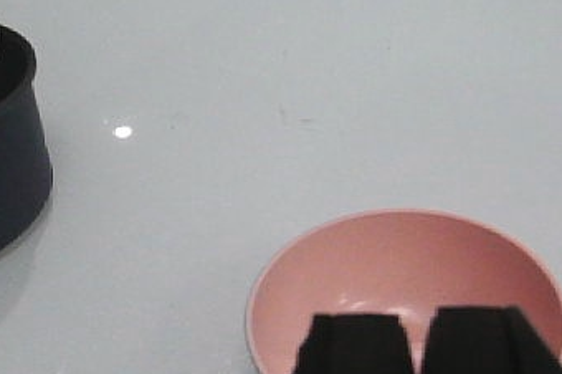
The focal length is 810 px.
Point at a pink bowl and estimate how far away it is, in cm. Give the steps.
Location: (405, 263)
Endpoints: (249, 310), (549, 275)
Size in pixels = sqrt((549 - 249)^2 + (310 - 275)^2) = 302 px
Actual size: about 13.6 cm
Depth = focal length * actual size / size in pixels = 810 * 13.6 / 302 = 36.5 cm
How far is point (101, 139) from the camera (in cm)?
55.0
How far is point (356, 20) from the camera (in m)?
0.732
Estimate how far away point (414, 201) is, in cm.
50.4
